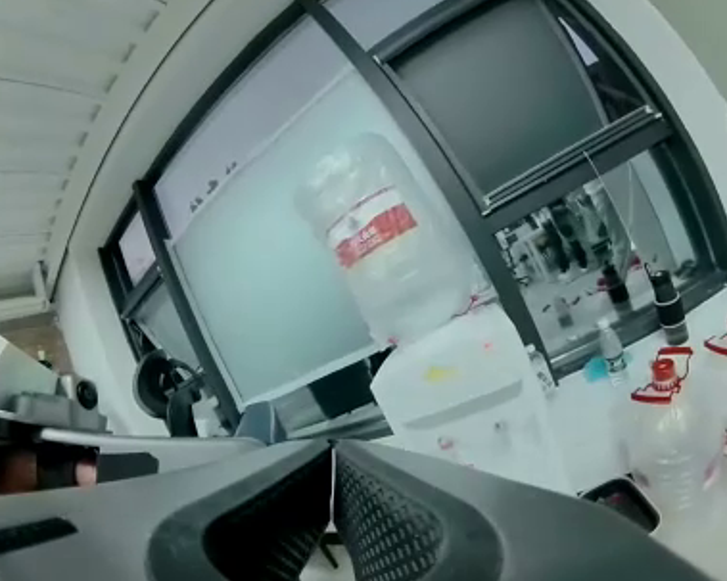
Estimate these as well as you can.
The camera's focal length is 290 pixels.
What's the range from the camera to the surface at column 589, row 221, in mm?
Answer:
1124
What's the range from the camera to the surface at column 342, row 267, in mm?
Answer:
643
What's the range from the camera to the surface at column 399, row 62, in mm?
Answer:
1118
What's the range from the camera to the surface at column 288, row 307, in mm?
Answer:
1488
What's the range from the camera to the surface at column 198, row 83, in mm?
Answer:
1400
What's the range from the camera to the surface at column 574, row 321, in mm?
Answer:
1214
